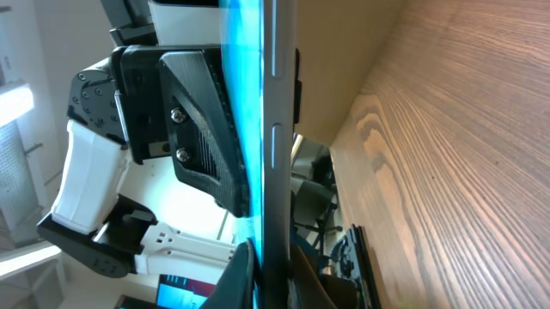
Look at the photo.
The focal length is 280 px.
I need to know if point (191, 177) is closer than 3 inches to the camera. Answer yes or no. No.
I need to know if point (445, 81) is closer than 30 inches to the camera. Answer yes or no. Yes.
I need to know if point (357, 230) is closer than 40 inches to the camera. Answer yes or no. Yes.
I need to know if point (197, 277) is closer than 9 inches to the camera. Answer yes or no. No.
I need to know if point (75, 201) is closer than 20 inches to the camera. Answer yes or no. Yes.
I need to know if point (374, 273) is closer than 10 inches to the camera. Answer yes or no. No.
